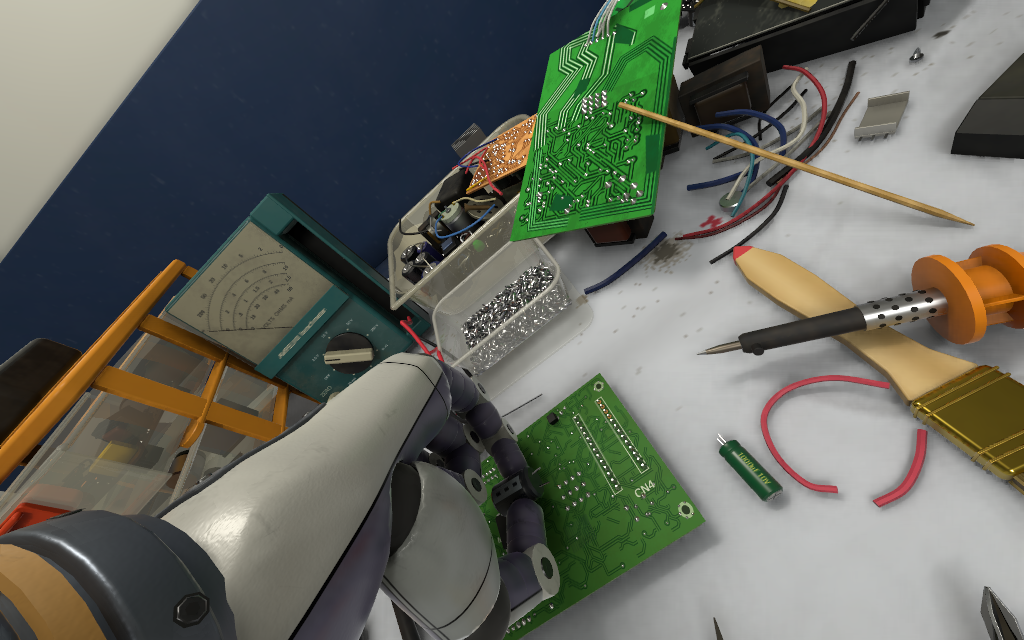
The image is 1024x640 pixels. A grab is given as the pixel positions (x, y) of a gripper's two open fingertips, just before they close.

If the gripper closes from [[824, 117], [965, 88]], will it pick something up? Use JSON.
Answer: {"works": false, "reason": "blocked"}

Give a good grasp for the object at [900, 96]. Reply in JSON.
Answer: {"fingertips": [[881, 120], [894, 89]]}

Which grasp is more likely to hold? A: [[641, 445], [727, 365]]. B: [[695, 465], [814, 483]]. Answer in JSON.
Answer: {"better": "B", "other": "misses"}

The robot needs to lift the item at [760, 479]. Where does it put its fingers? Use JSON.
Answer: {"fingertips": [[717, 494], [784, 448]]}

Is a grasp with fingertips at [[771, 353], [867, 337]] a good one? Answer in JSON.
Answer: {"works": false, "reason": "too_narrow"}

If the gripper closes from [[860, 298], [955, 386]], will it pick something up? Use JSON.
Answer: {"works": true}

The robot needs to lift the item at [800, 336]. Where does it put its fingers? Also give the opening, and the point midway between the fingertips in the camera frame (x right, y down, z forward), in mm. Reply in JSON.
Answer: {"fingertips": [[807, 314], [826, 380]], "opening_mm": 33, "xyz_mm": [131, 11, 154]}

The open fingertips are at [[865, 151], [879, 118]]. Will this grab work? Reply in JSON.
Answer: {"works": true}

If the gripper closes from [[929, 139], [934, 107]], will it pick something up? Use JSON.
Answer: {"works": false, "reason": "misses"}

